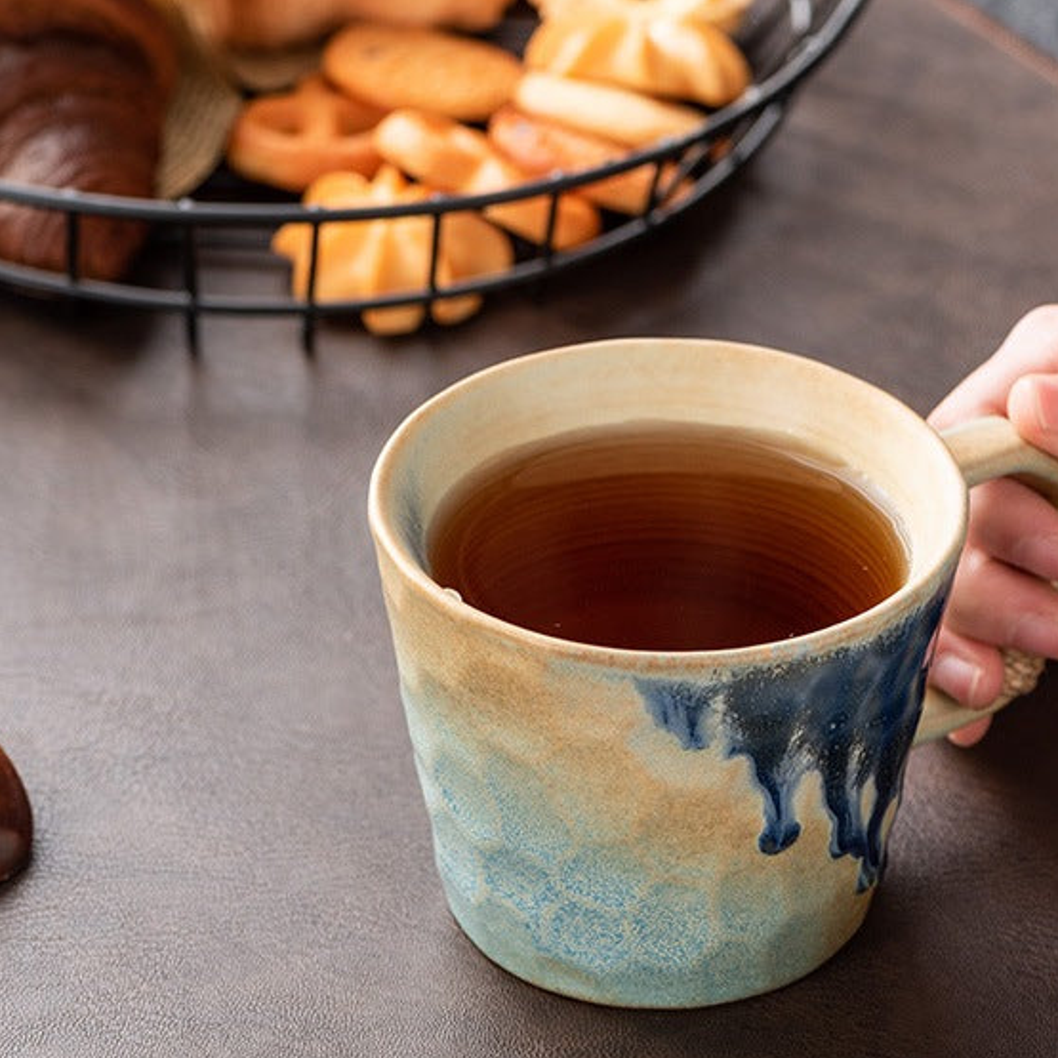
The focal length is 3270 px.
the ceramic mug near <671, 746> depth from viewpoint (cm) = 49
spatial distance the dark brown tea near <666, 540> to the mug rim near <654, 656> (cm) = 6
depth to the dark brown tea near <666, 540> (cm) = 54
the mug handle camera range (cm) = 56
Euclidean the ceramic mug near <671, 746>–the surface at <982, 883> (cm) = 10
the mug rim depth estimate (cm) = 48
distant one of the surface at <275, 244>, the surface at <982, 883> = surface at <275, 244>
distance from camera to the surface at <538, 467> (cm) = 54
